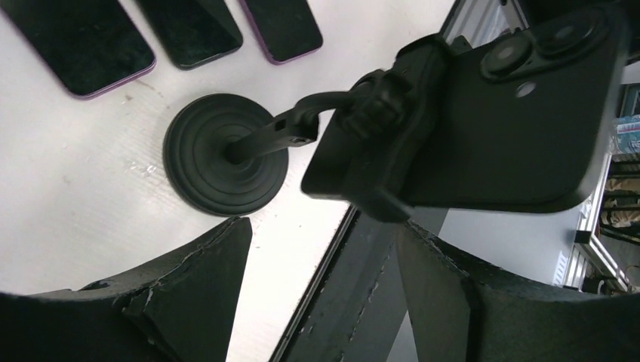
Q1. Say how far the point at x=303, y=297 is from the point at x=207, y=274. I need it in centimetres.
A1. 25.7 centimetres

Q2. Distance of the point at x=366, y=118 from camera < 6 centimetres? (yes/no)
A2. No

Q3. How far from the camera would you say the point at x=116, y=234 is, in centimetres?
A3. 25.4 centimetres

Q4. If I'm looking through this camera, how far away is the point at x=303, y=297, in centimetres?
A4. 33.8 centimetres

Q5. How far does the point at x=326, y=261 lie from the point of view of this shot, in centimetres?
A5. 35.5 centimetres

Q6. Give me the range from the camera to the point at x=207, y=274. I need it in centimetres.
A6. 9.8 centimetres

